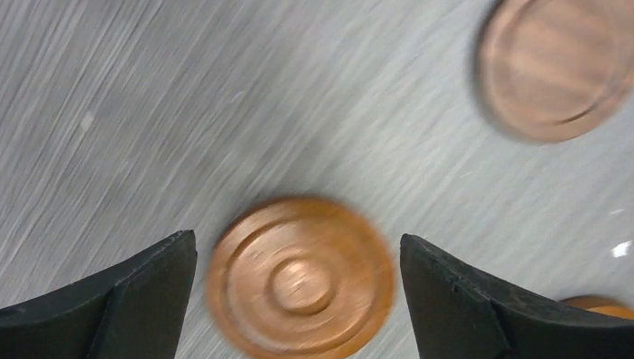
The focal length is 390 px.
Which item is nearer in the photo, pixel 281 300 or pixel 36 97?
pixel 36 97

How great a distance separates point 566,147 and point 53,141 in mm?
279

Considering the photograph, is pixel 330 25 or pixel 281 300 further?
pixel 281 300

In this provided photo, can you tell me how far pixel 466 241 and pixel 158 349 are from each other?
18.8cm

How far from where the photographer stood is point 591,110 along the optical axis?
0.22 m

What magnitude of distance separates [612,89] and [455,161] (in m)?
0.09

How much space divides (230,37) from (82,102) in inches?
3.17

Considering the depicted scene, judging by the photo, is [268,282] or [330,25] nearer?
[330,25]

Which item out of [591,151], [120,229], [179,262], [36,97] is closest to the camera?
[179,262]

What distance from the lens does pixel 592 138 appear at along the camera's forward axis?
0.23m

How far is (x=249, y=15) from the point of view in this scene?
191 mm

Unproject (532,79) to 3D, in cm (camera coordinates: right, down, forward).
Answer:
(11.2, -5.2, 21.0)

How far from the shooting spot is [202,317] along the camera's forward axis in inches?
9.14

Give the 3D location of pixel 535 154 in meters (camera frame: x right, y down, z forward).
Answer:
(0.124, -0.014, 0.228)

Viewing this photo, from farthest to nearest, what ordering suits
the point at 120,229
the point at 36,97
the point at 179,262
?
the point at 120,229 > the point at 36,97 > the point at 179,262

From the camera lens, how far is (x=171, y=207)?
0.21 meters

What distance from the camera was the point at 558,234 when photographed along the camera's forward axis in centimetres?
24.4

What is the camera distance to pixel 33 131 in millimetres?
193

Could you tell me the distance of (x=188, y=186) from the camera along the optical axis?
0.21 metres

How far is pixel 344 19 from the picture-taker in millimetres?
197

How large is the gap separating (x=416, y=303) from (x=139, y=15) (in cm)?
17.6

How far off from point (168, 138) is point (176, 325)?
109mm

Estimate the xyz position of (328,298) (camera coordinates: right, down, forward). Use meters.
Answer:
(0.007, 0.070, 0.230)
